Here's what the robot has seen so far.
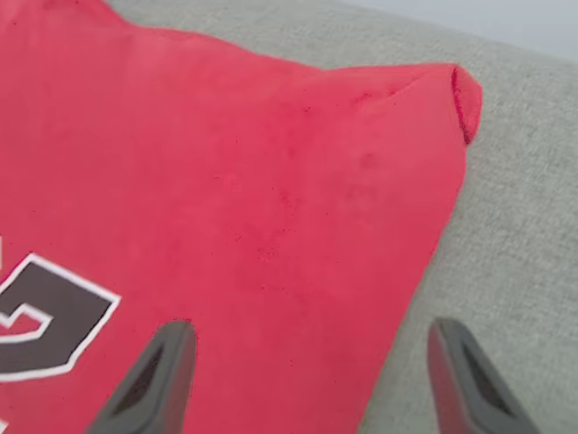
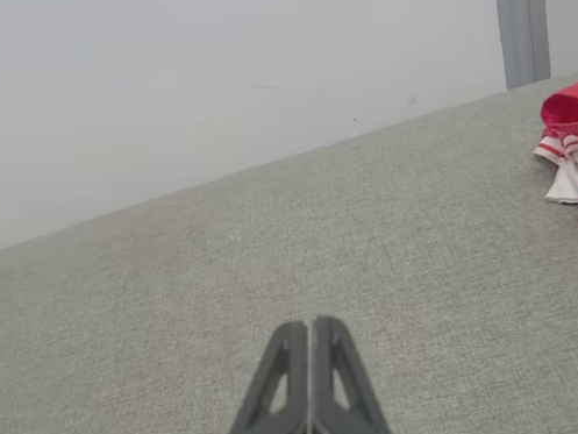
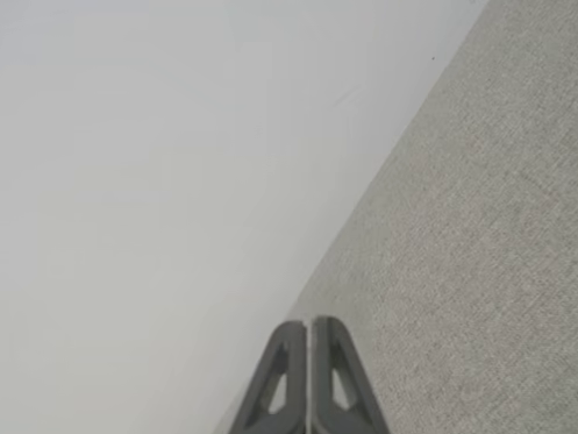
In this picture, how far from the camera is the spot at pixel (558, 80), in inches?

Approximately 10.4 in.

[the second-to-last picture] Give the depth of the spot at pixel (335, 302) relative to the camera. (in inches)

Approximately 10.8 in.

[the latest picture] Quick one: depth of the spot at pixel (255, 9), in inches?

Approximately 20.5 in.

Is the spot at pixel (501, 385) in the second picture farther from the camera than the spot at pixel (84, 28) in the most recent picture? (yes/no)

No.

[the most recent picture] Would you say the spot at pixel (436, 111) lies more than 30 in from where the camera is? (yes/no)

No.

